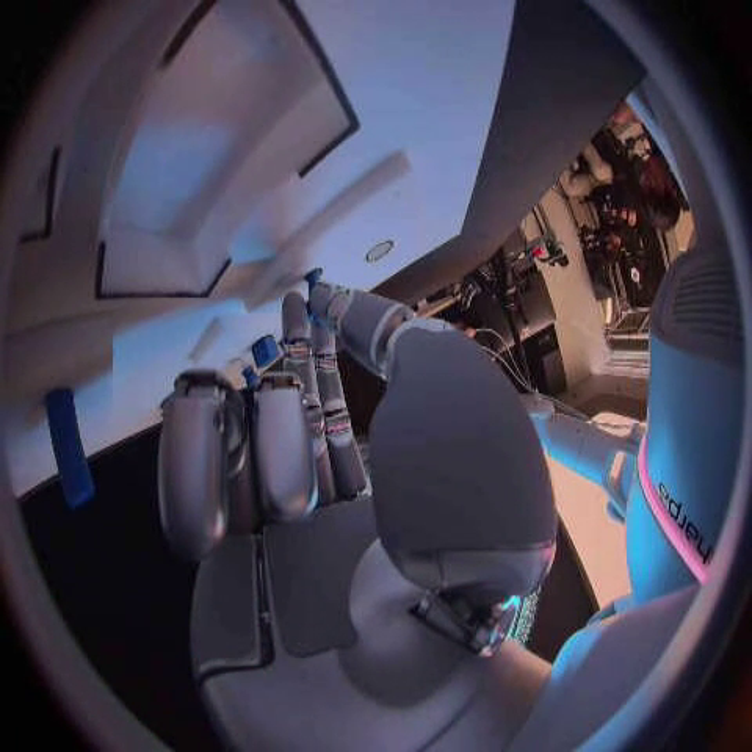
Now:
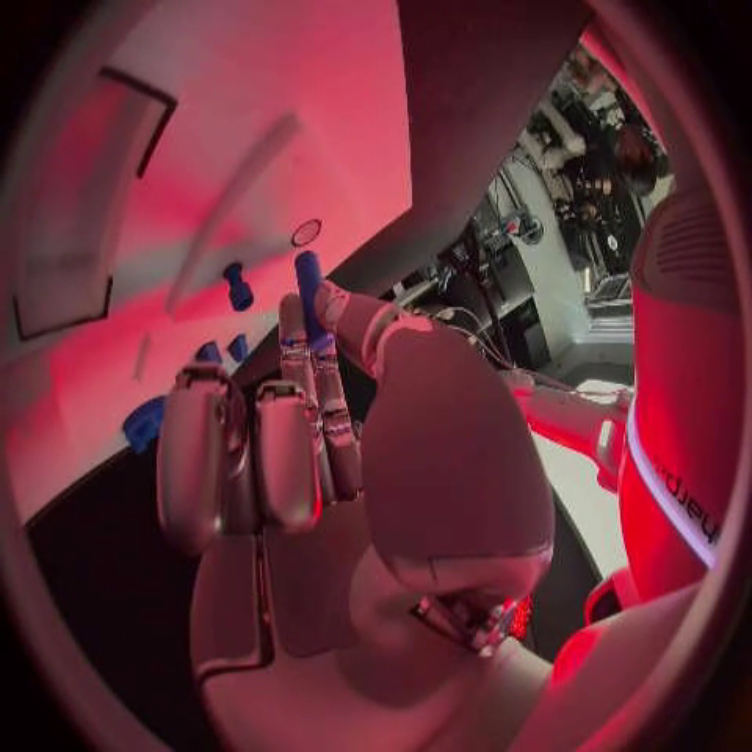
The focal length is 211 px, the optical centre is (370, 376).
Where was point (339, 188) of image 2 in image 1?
[413, 217]
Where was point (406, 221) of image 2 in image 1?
[451, 246]
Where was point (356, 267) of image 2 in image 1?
[398, 281]
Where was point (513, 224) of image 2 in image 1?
[538, 249]
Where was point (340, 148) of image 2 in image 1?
[426, 185]
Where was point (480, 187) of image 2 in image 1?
[517, 219]
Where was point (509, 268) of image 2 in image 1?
[533, 292]
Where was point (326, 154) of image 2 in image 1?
[415, 189]
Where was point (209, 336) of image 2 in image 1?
[270, 329]
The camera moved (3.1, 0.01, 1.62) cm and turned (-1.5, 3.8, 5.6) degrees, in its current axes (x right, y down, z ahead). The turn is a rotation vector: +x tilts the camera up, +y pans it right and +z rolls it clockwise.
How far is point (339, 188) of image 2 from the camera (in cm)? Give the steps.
In image 1: (413, 217)
Lens distortion: too large to triangulate
Estimated depth ≈ 10.9 cm
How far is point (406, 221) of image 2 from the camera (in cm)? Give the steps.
In image 1: (451, 246)
Lens distortion: too large to triangulate
Estimated depth ≈ 22.5 cm
